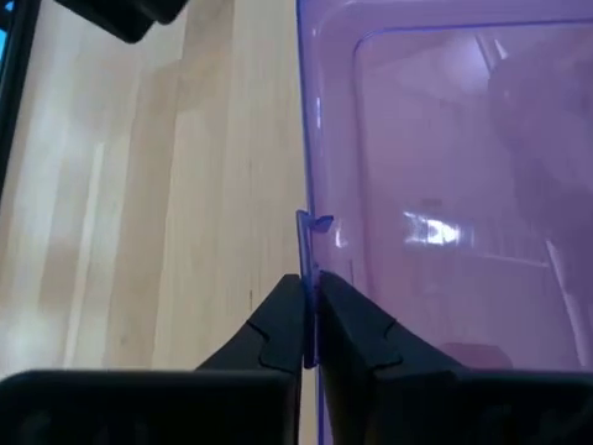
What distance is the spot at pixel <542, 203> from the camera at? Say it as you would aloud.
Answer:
Sixteen centimetres.
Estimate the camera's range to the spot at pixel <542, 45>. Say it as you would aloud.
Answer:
Eighteen centimetres.
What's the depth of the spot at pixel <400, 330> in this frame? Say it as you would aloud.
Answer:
Seven centimetres.
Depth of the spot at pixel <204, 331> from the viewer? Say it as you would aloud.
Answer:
Twenty-four centimetres.
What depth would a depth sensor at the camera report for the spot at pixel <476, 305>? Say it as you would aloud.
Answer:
Sixteen centimetres.
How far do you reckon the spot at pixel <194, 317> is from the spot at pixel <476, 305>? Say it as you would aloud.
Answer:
Sixteen centimetres.
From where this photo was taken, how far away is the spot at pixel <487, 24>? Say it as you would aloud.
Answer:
Eighteen centimetres.
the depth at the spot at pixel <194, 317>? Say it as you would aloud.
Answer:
Twenty-four centimetres.
